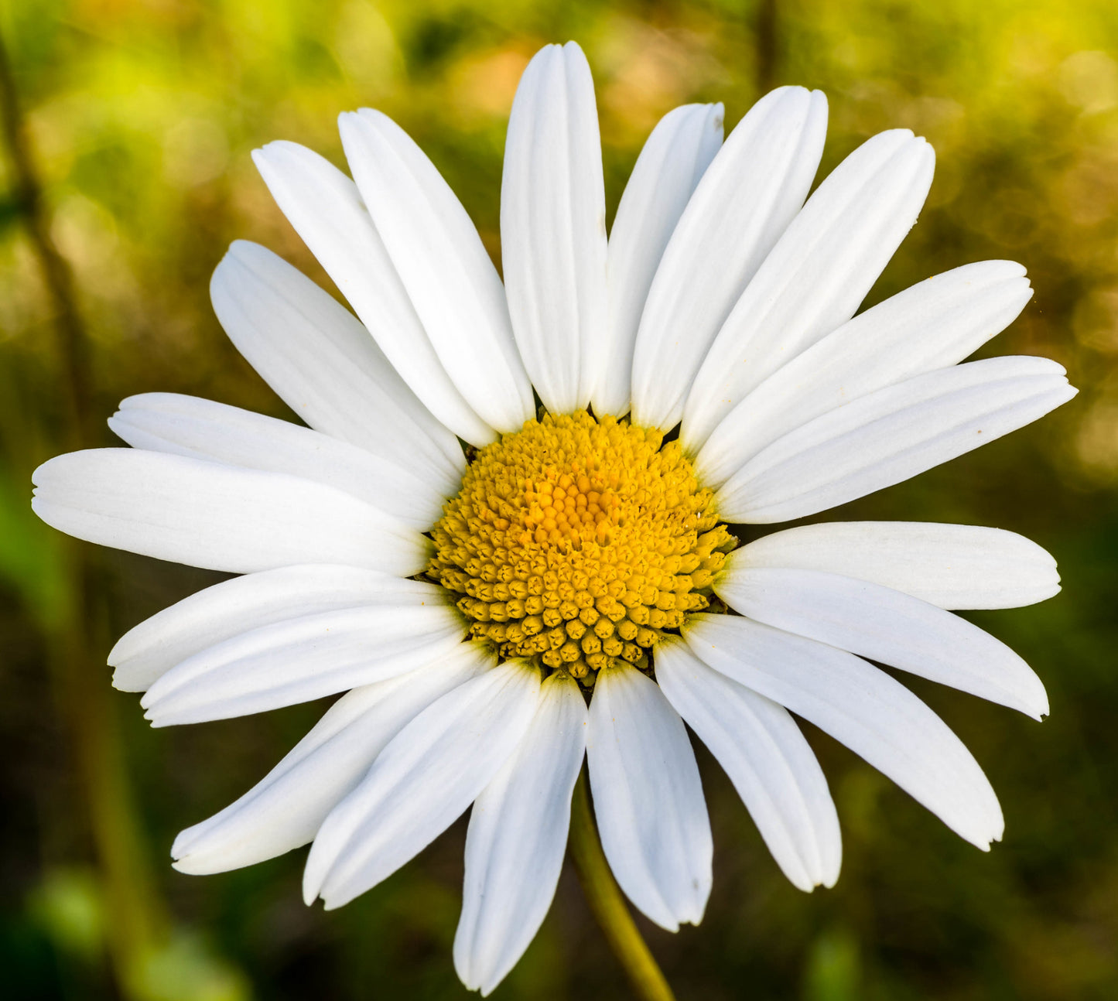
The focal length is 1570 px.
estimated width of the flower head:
5 cm
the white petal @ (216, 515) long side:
2 cm
